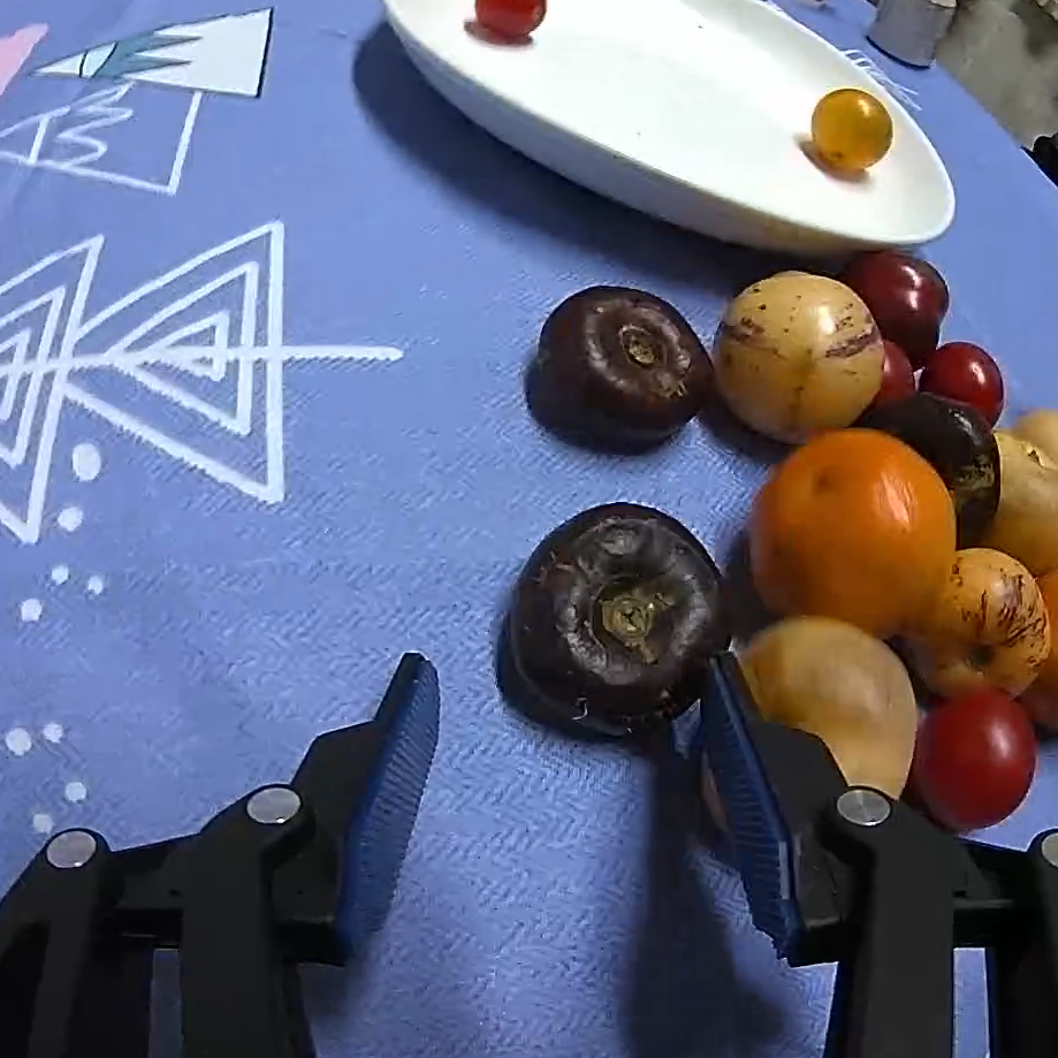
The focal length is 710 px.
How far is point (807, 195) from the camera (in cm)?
26.3
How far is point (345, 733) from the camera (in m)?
0.092
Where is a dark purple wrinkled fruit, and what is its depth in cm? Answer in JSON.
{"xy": [615, 610], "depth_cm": 12.3}
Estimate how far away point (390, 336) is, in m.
0.168
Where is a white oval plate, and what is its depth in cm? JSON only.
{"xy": [667, 90], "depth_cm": 27.7}
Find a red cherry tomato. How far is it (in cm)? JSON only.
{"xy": [512, 2], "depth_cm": 23.9}
